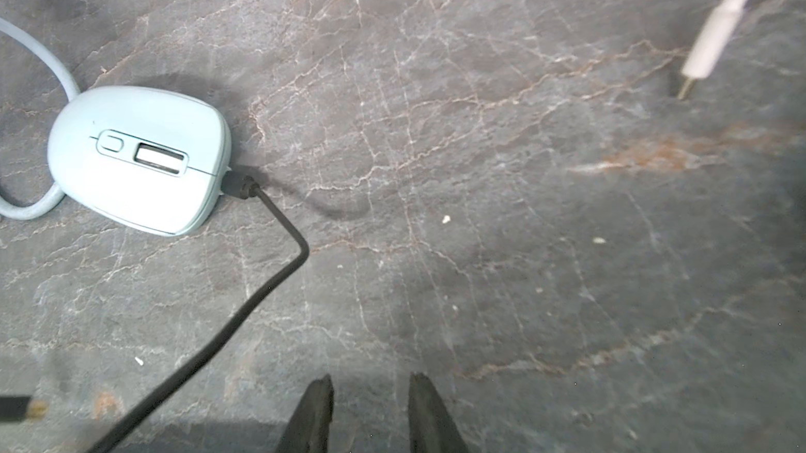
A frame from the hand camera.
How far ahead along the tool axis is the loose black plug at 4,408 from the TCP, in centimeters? approximately 5.2 cm
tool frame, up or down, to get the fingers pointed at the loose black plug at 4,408 down
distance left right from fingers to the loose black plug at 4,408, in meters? 0.193 m left
